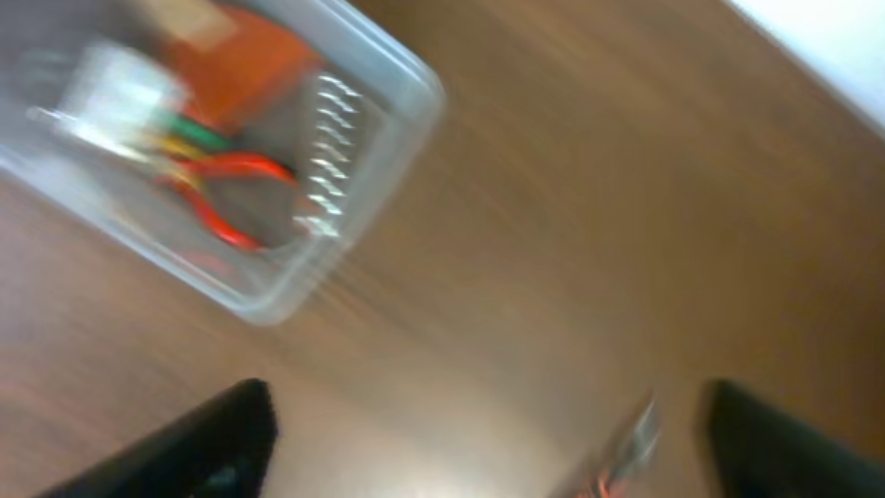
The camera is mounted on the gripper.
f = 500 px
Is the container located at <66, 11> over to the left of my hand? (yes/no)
Yes.
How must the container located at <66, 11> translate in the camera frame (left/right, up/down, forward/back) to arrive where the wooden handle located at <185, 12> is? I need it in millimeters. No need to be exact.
Right by 90 millimetres / down by 3 millimetres / back by 4 millimetres.
